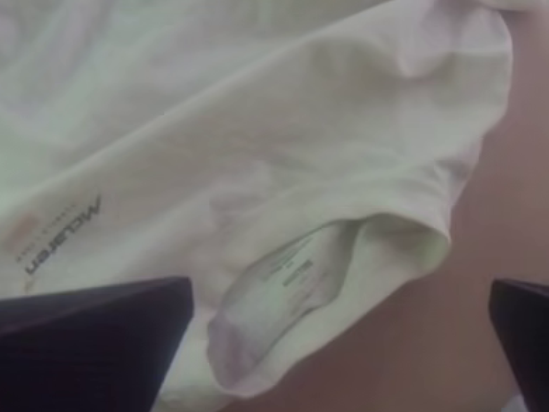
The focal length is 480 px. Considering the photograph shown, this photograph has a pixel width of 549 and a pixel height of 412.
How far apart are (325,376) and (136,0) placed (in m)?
0.310

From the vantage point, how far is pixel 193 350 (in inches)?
10.68

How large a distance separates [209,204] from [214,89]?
0.083 meters

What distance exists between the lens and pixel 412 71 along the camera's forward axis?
13.36 inches

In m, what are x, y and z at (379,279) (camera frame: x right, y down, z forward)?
(0.065, 0.046, 0.297)

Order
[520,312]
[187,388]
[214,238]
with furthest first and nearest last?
1. [214,238]
2. [187,388]
3. [520,312]

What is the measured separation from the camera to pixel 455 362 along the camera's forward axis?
0.288m

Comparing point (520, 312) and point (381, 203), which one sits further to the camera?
point (381, 203)

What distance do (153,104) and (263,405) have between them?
21.7 cm

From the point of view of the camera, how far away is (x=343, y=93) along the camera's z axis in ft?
1.103

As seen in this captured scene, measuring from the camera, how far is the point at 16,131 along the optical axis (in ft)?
1.039

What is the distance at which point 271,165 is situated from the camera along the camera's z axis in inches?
12.78

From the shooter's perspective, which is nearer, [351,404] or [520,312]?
[520,312]

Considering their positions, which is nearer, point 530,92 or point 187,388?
point 187,388

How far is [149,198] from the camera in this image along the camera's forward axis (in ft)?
1.046

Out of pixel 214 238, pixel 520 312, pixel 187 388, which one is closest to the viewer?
pixel 520 312

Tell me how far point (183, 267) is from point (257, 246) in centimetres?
5.1

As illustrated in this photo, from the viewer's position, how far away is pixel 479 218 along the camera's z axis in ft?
1.024

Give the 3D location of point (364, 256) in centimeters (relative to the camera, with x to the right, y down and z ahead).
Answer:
(5.6, 3.2, 30.0)

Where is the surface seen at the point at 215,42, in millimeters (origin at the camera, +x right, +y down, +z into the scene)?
(-47, -122, 350)

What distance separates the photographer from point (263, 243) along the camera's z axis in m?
0.312

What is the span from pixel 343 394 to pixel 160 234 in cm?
15.5

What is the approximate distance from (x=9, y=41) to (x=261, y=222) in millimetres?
273
